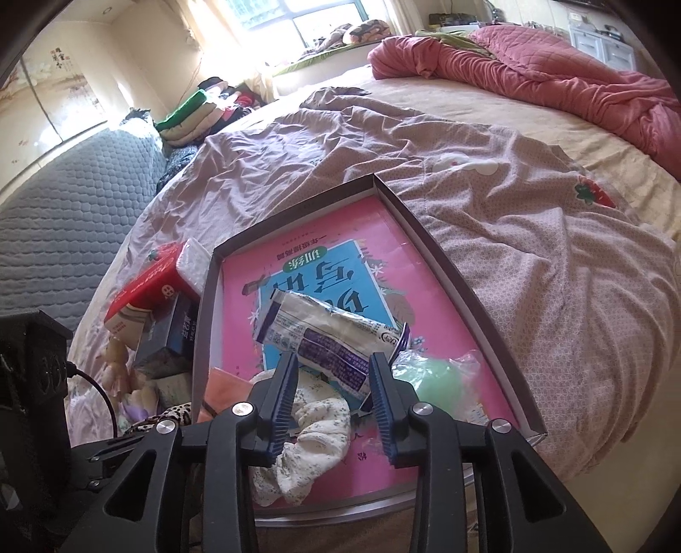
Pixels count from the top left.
Question: Compute the depth of the surface at <407, 347> in camera coordinates. (Unit: cm) A rough figure will do.
Answer: About 18 cm

Question: Is the surface at <506, 333> more remote from the camera than the surface at <528, 394>? (yes/no)
Answer: Yes

Question: In this image, is the surface at <207, 277> over 55 cm away from the camera? (yes/no)
Answer: No

Question: Give me the depth of the surface at <425, 175>. (Unit: cm) A rough figure will do.
Answer: About 30 cm

Question: Estimate depth: the surface at <359, 222>. (Unit: cm) A rough figure will do.
Answer: About 28 cm

Question: Straight-line distance, the surface at <207, 277> to the surface at <425, 175> (cm)? A rough figure will do.
Answer: About 30 cm

Question: Tell me the distance from the viewpoint to the surface at <220, 422>. (Unit: cm) A rough figure will do.
Answer: About 7 cm

